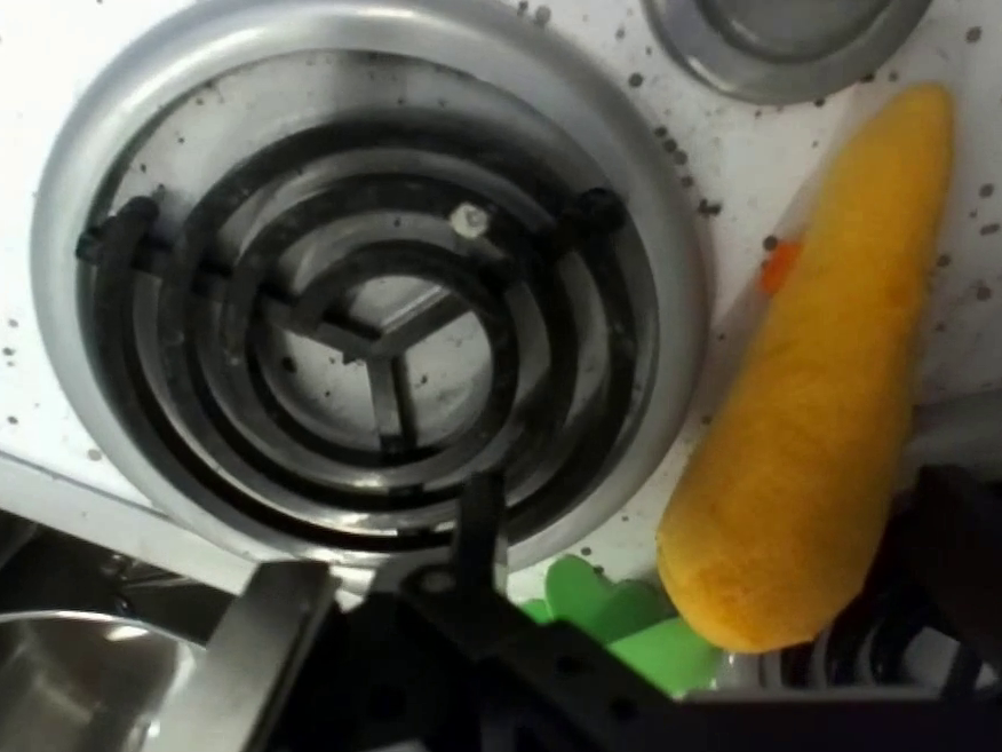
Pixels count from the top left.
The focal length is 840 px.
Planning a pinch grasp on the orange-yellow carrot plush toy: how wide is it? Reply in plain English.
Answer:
Around 33 mm across.
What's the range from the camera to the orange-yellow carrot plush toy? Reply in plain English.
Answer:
Roughly 158 mm.
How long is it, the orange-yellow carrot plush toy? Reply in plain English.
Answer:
Maybe 113 mm.
